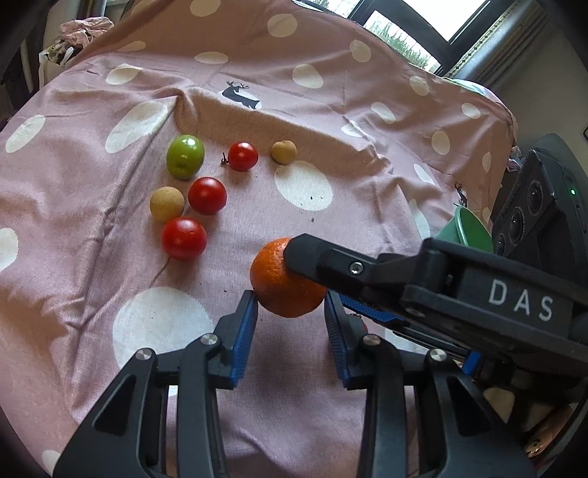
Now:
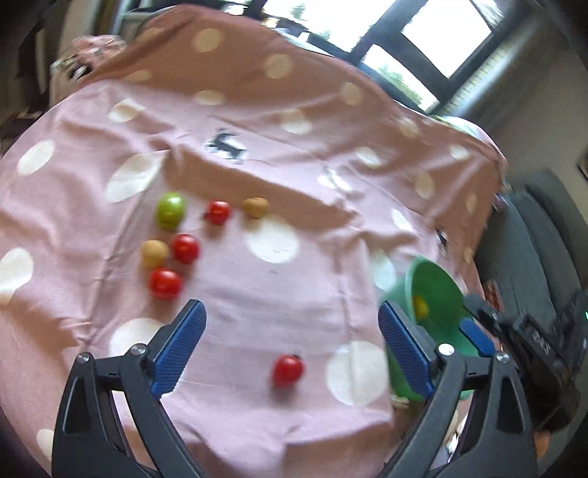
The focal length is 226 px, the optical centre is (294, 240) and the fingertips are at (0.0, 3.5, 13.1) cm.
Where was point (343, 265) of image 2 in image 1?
[384, 213]
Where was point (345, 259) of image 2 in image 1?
[384, 206]
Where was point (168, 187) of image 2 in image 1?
[178, 133]
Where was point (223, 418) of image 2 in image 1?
[276, 411]
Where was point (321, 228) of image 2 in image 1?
[354, 175]
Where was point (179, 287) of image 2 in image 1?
[202, 243]
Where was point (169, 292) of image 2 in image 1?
[189, 250]
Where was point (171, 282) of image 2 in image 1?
[192, 237]
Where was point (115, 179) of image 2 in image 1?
[115, 132]
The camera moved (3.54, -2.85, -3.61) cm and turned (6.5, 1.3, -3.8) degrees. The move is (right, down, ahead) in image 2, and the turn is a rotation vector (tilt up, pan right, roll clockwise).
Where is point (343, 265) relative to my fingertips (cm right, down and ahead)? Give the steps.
Same point in image 1: (384, 213)
Lens distortion: too large to triangulate
Estimated depth ≈ 28.3 cm
Right of the camera ≈ 6.3 cm
Down from the camera ≈ 3.2 cm
From the fingertips = (right, down, depth) - fingertips = (6.3, 3.2, 28.3) - (0.0, 3.5, 13.1) = (6.3, -0.3, 15.2) cm
If I closed now, would that point be between the fingertips? no
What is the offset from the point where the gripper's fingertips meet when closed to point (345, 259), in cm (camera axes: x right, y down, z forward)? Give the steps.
Same point in image 1: (384, 206)
Lens distortion: too large to triangulate
Estimated depth ≈ 28.7 cm
Right of the camera = (x - centre x) × depth / focal length = (345 - 294) × 28.7 / 226 = 6.5 cm
Down from the camera = (y - centre y) × depth / focal length = (259 - 240) × 28.7 / 226 = 2.4 cm
From the fingertips = (right, down, depth) - fingertips = (6.5, 2.4, 28.7) - (0.0, 3.5, 13.1) = (6.5, -1.1, 15.6) cm
If I closed now, would that point be between the fingertips? no
